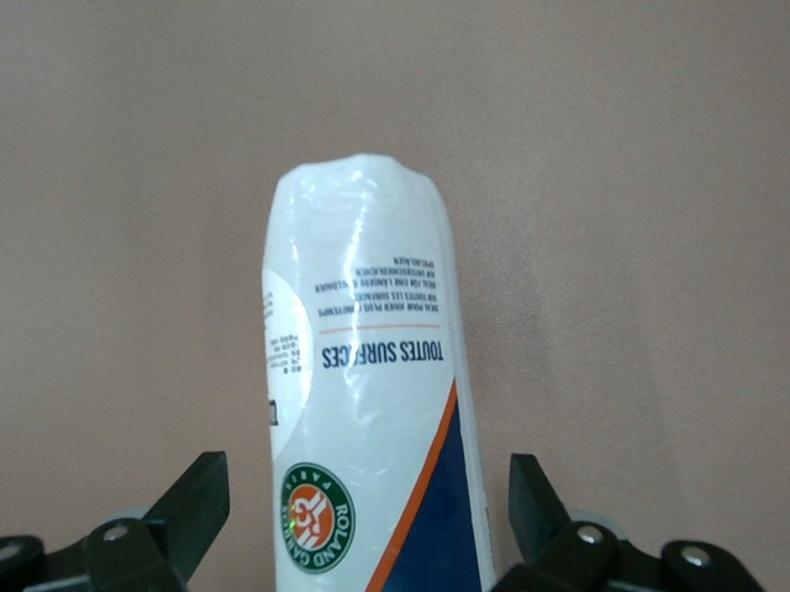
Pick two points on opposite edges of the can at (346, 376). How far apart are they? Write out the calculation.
Physical size ~ 6.6 cm
Edges: (267, 380), (468, 371)
Size in the image = sqrt((468 - 267)**2 + (380 - 371)**2) = 201 px
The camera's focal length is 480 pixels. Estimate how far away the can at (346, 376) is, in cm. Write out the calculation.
Depth = focal length * physical size / size in the image = 480 * 6.6 / 201 = 15.8 cm
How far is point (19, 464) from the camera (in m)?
0.240
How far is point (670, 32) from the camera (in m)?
0.228
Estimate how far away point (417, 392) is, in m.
0.145
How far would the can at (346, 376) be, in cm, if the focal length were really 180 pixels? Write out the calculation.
Depth = focal length * physical size / size in the image = 180 * 6.6 / 201 = 5.9 cm
